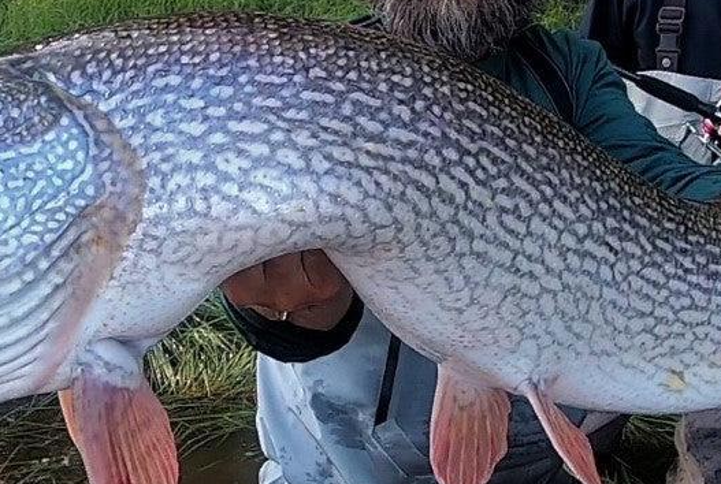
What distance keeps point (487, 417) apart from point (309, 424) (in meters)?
0.51

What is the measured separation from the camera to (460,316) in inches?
69.9

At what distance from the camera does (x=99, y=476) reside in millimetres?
1503

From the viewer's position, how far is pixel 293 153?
5.06 ft

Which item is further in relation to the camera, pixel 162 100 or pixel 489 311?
pixel 489 311

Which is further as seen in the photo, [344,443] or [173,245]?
[344,443]

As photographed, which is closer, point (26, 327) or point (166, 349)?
point (26, 327)

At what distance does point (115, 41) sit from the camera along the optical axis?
1.54 metres

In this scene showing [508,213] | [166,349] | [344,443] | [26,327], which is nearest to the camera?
[26,327]

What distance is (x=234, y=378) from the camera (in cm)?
415

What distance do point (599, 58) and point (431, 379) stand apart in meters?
0.89

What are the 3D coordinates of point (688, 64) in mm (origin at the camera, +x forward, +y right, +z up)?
(3315, 977, 533)

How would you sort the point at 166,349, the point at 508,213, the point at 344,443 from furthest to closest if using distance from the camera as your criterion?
the point at 166,349
the point at 344,443
the point at 508,213

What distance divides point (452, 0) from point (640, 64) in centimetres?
127

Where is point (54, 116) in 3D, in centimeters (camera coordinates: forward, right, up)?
(148, -42, 17)

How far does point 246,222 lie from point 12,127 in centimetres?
35

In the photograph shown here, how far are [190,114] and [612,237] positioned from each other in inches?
31.2

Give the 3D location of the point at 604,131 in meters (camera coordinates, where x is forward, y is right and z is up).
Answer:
(2.46, 0.54, 0.25)

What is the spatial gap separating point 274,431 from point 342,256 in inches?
30.0

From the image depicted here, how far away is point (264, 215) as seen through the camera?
1531mm

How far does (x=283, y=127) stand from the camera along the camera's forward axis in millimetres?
1540

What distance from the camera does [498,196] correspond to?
1.74 metres

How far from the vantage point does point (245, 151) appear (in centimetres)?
151
